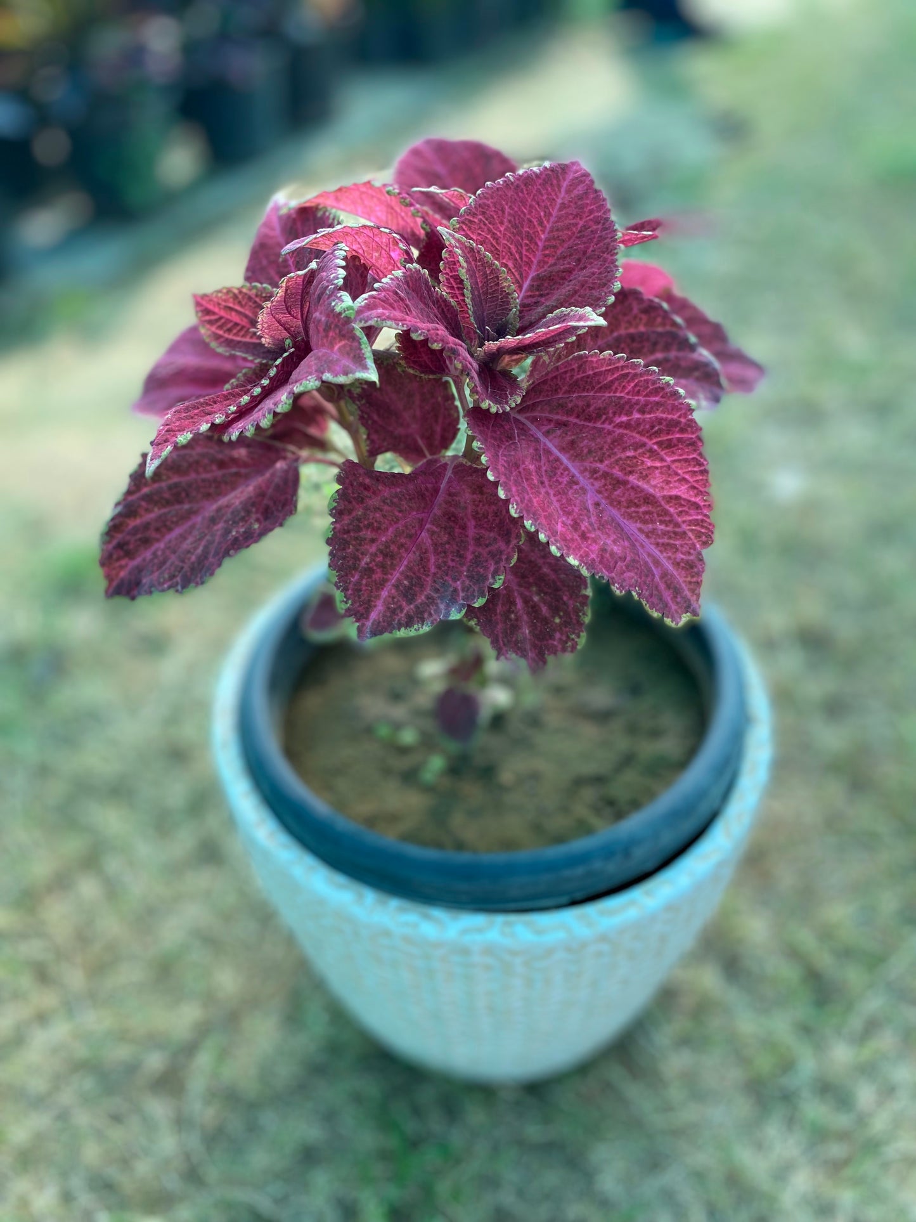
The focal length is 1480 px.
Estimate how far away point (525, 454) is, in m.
0.58
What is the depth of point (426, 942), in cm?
69.5
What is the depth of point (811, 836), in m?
1.01
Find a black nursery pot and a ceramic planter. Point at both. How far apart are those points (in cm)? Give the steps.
Black nursery pot: at (519, 867), depth ≈ 67.9 cm
Ceramic planter: at (487, 955), depth ≈ 69.5 cm
Difference in the image plane ≈ 4.7 cm
Depth difference = 69.5 - 67.9 = 1.6 cm
Distance = √(difference in the image plane² + depth difference²) = √(4.7² + 1.6²) = 5.0 cm
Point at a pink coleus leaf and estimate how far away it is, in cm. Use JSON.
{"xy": [610, 477], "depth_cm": 58.5}
